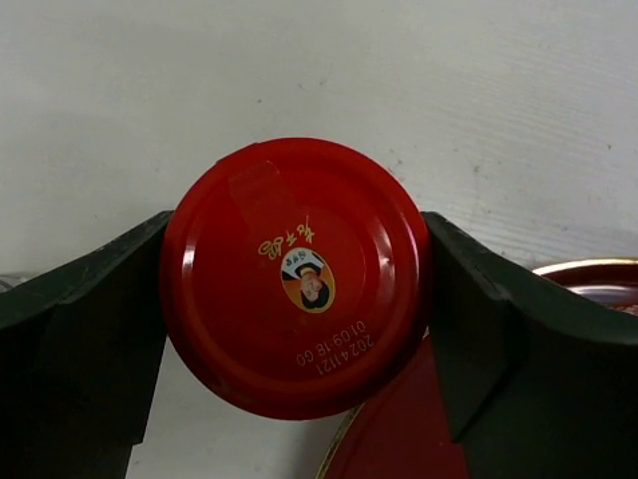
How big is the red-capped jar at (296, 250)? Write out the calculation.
True size: about 6.5 cm
Endpoints: (296, 139), (296, 418)
Apparent size = 418 - 139 = 279 px
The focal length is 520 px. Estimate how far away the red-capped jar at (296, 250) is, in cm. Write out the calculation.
Distance from the camera = focal length * true size / apparent size = 520 * 6.5 / 279 = 12.1 cm
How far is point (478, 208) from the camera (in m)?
0.263
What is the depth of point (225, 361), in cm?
11.5
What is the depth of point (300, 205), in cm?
12.5
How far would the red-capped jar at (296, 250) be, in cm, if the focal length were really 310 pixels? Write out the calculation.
Distance from the camera = focal length * true size / apparent size = 310 * 6.5 / 279 = 7.2 cm
